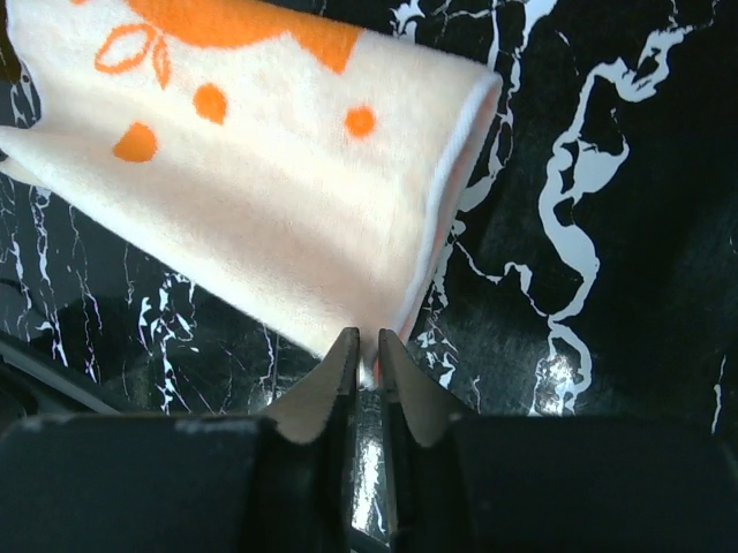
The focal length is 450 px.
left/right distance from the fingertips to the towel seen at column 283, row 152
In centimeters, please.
Left by 3.5 cm
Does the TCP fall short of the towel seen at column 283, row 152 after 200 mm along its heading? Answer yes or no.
No
